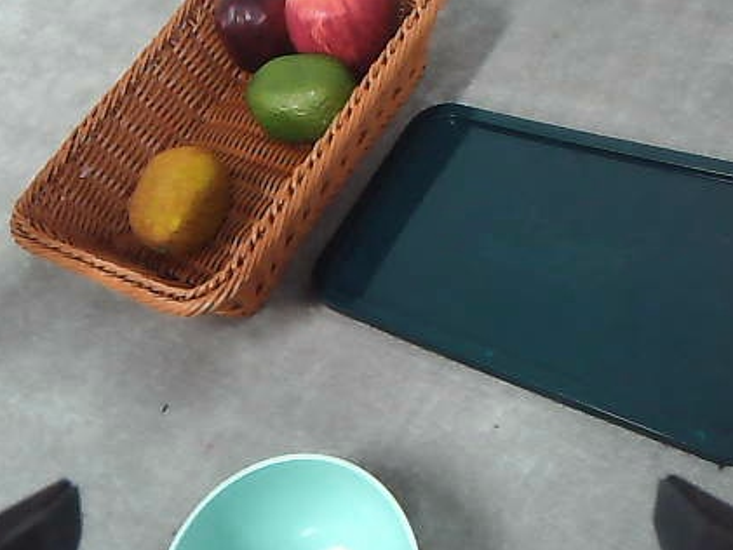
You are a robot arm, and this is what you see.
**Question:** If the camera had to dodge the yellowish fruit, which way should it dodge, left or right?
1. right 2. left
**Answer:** 1

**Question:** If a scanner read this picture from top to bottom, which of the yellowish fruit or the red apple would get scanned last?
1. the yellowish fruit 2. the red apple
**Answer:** 1

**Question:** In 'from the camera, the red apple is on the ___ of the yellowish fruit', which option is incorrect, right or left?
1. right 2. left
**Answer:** 2

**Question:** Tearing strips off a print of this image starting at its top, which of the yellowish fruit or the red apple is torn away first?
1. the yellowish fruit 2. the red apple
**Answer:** 2

